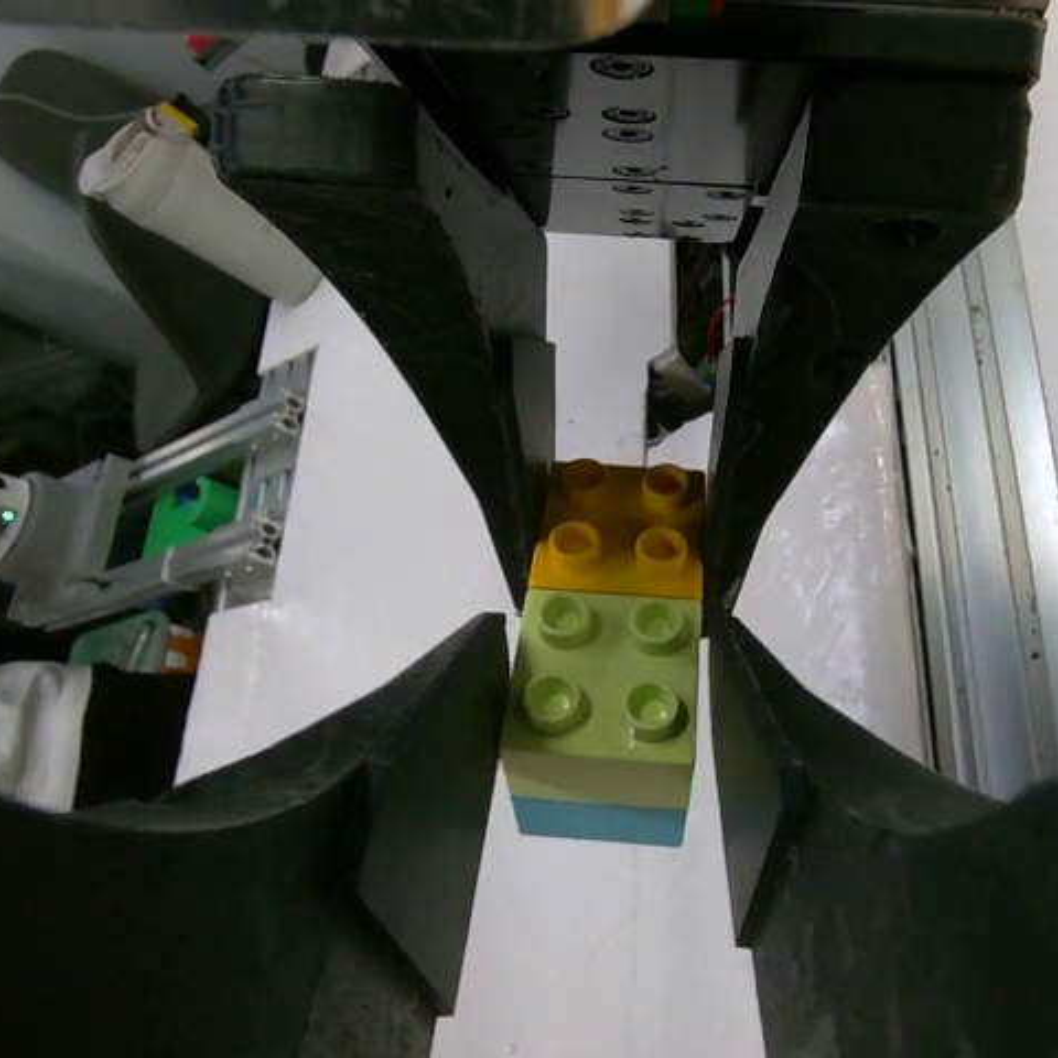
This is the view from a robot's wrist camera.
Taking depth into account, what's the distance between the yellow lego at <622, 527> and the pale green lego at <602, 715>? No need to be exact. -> The estimated distance from the pale green lego at <602, 715> to the yellow lego at <622, 527> is 39 mm.
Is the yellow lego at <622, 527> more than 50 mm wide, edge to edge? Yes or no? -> no
